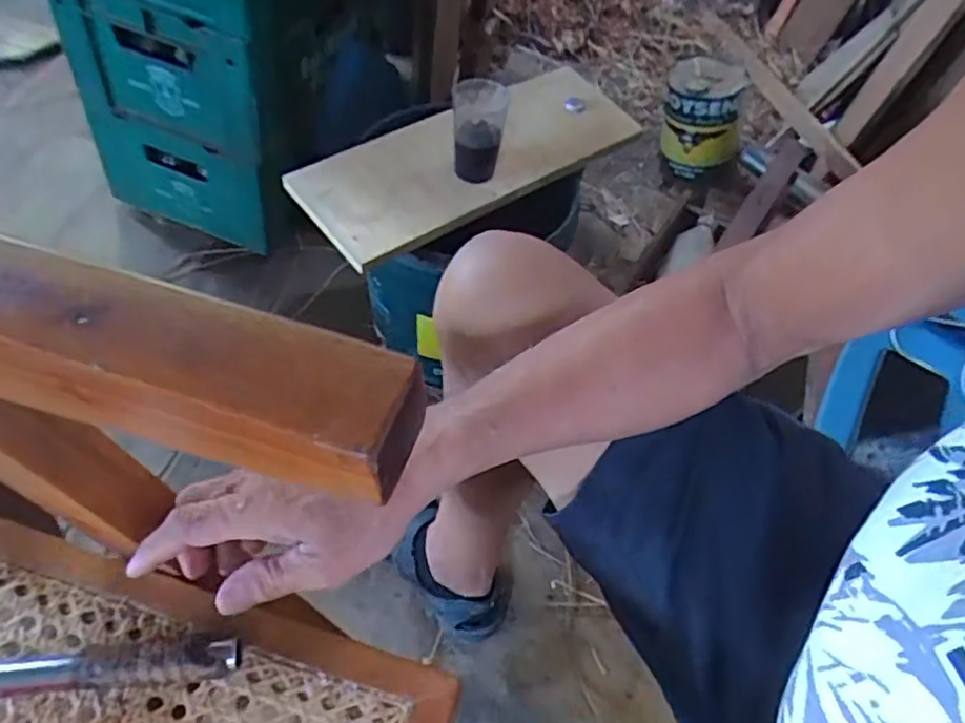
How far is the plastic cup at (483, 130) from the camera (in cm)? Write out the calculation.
Endpoints: (477, 77), (481, 183)
Real size ≈ 12.8 cm
Size in pixels = √((481 − 477)² + (183 − 77)²) = 106 px
Focal length ≈ 670 px
Distance from the camera = focal length × real size ÷ size in pixels = 670 × 12.8 ÷ 106 = 80.9 cm
